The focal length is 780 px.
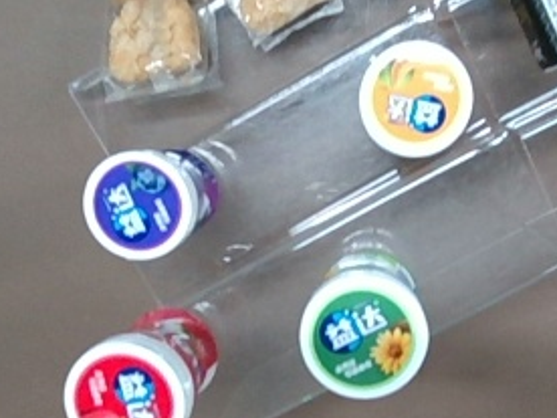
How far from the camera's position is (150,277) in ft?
1.900

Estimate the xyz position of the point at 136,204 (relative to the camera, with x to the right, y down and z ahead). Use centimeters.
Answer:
(-7.0, -0.1, 39.9)

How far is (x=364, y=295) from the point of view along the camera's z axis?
325 mm

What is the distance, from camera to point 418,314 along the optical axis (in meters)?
0.323

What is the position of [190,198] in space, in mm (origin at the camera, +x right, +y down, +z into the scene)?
(-43, -4, 398)

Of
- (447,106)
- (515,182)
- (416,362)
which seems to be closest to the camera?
(416,362)

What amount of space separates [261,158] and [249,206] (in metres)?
0.035

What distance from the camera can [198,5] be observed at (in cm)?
53.3

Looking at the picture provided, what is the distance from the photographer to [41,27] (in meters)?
0.576

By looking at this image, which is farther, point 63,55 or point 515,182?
point 63,55

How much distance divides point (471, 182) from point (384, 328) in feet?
0.798

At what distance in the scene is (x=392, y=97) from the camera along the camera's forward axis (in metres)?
0.378

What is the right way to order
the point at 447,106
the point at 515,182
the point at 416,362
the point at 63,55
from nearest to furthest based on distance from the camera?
the point at 416,362
the point at 447,106
the point at 515,182
the point at 63,55

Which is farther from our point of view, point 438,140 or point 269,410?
point 269,410

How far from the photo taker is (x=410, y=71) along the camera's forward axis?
375mm

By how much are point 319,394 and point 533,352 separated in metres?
0.161

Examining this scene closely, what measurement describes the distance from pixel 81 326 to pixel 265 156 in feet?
0.620

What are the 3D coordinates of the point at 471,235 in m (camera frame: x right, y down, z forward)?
(0.137, 0.018, 0.542)

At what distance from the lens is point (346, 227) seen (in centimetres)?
55.2

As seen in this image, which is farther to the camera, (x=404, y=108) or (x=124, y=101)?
(x=124, y=101)

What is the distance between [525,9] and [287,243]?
0.778 ft

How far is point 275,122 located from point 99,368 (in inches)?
10.10

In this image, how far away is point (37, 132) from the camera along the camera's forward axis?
0.583 metres
